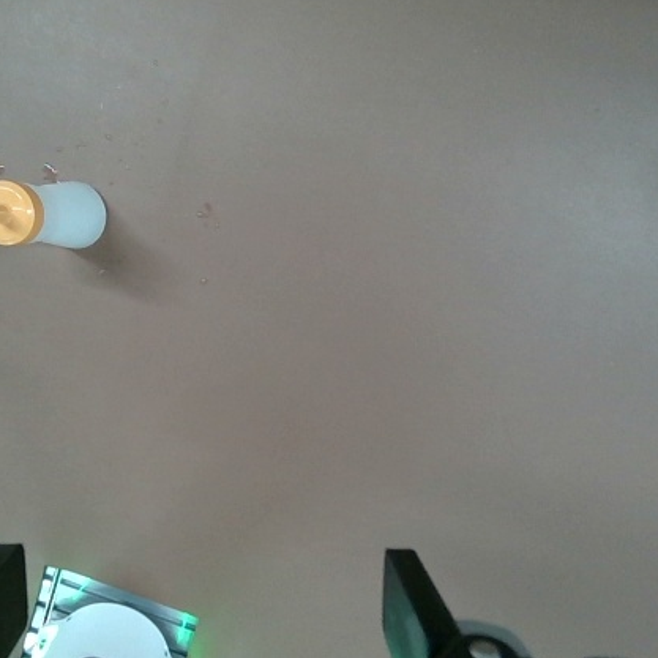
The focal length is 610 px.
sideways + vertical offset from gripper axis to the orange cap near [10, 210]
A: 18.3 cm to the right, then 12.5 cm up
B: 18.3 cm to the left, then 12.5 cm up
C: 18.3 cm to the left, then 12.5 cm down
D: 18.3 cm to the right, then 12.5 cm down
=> B: 18.3 cm to the left, then 12.5 cm up
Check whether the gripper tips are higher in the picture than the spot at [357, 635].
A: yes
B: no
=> A: yes
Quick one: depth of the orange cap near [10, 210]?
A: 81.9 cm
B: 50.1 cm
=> B: 50.1 cm
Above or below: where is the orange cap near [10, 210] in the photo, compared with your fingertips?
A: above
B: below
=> A: above
